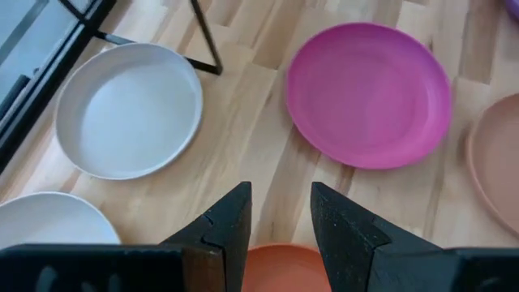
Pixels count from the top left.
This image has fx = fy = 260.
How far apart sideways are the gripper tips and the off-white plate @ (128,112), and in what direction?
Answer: 186 millimeters to the left.
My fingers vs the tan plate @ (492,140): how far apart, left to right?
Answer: 270 millimeters to the right.
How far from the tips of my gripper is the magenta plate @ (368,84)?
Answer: 285 millimeters.
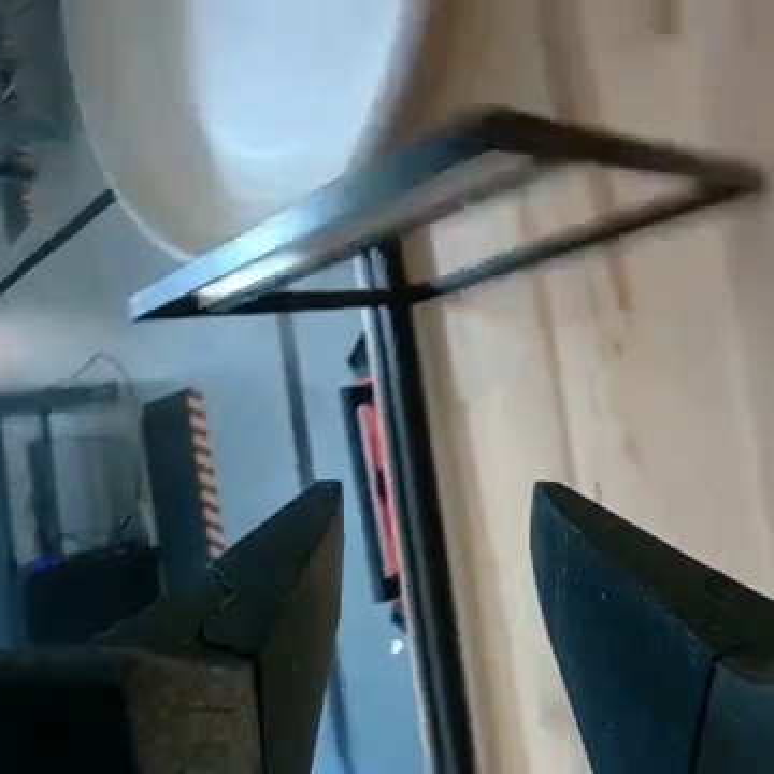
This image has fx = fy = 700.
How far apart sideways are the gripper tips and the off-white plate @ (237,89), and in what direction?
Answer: 71 millimeters to the left.
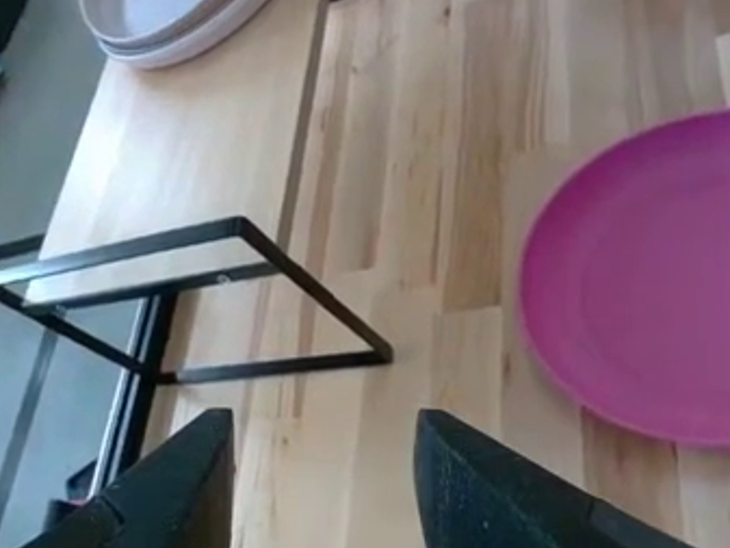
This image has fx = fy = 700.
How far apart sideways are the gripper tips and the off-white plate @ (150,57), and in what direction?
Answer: 93 millimeters to the left.
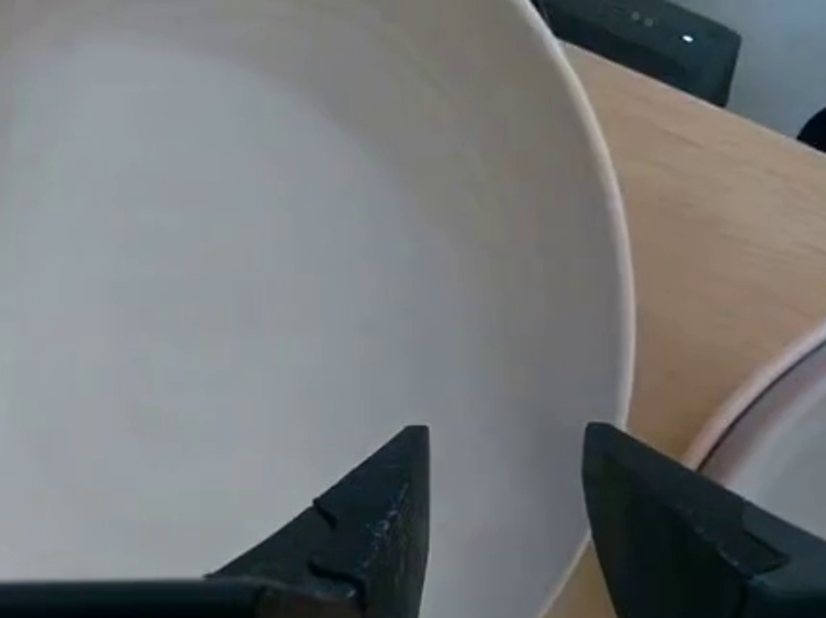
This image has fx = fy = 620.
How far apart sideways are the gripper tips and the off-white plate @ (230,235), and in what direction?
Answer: 67 millimeters to the left.
